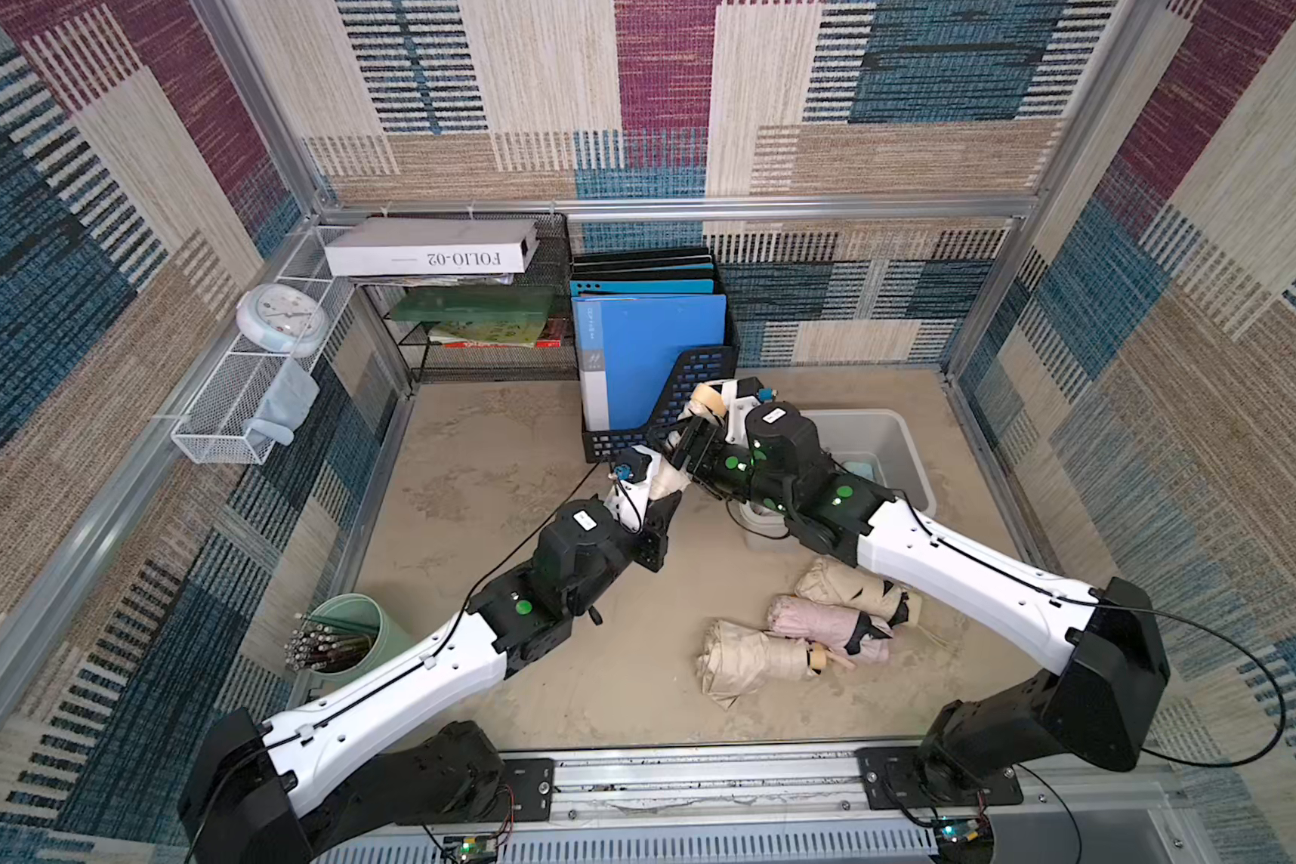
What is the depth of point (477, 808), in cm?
66.3
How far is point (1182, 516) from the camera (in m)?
0.730
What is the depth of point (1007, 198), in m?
0.960
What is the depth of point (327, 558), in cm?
98.0
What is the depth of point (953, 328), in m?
1.203
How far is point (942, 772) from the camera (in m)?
0.655
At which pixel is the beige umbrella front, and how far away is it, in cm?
(733, 660), 79.6 cm
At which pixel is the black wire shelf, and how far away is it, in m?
(451, 328), 1.026 m
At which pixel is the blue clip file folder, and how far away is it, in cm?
(629, 347), 94.2 cm
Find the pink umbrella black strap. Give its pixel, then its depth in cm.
(861, 637), 82.6 cm
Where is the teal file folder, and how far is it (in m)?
(584, 286), 0.941 m
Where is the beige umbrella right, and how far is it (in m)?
(825, 578), 0.875 m
